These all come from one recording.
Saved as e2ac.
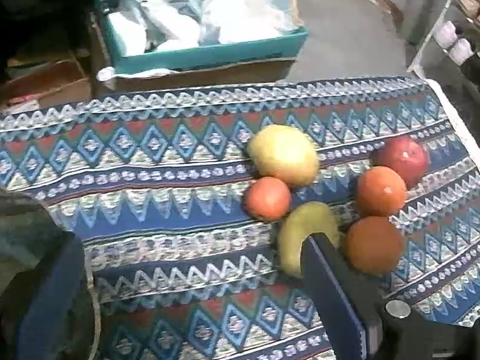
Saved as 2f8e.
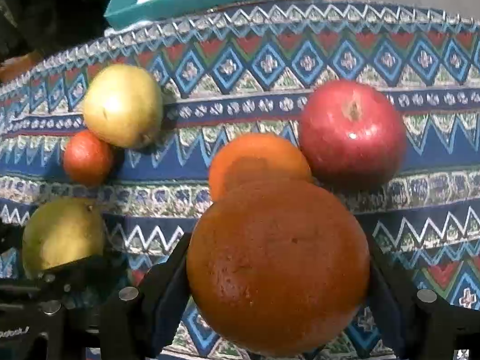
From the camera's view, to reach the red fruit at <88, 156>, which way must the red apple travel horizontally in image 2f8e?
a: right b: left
b
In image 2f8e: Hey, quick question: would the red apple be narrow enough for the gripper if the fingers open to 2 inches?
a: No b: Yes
a
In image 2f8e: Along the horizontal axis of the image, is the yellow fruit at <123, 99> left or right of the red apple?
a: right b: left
b
